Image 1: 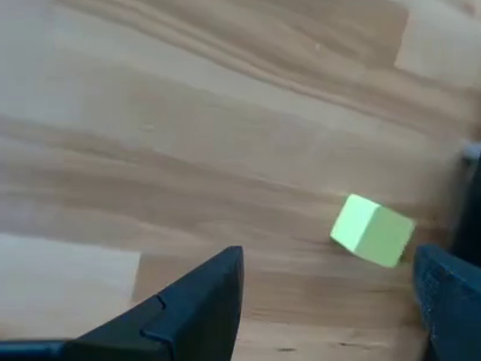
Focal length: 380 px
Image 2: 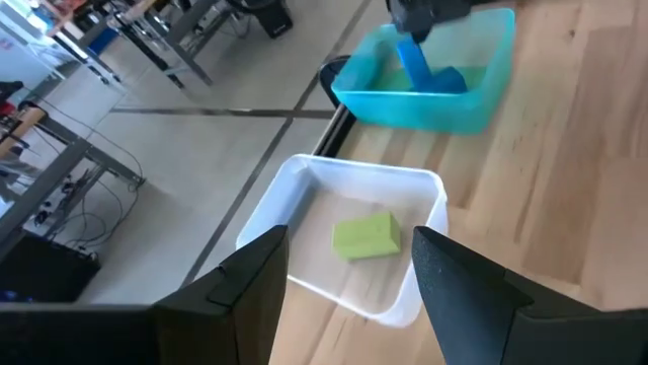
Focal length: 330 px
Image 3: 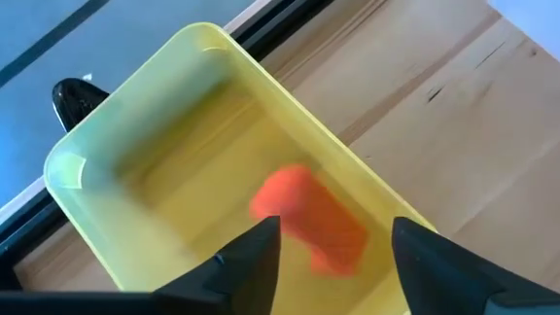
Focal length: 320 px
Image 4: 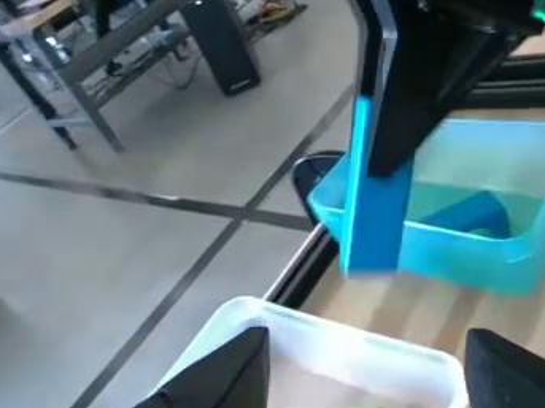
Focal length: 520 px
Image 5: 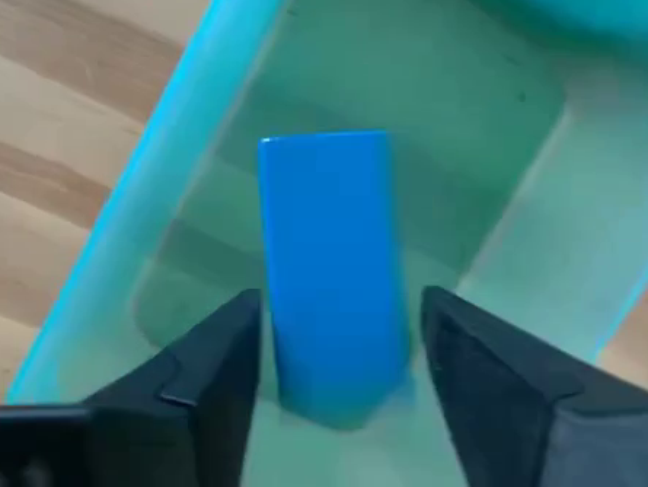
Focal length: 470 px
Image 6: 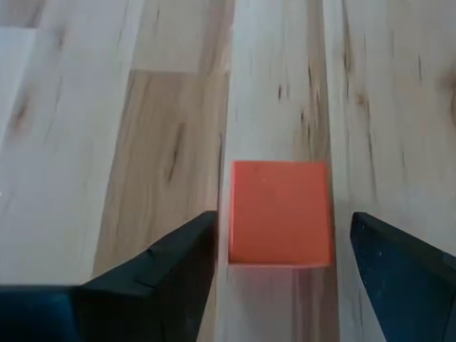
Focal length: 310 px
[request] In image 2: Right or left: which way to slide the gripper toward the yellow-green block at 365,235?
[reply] right
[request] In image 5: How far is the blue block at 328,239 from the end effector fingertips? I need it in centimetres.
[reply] 2.0
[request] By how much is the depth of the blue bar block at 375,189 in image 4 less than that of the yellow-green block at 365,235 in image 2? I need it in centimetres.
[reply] 12.3
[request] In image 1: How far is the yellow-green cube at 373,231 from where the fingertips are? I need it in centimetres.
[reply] 10.3
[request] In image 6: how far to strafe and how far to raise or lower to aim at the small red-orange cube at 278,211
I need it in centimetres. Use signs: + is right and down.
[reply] -0.5, -1.4
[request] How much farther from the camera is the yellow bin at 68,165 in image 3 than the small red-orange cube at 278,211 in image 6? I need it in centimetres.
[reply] 8.9
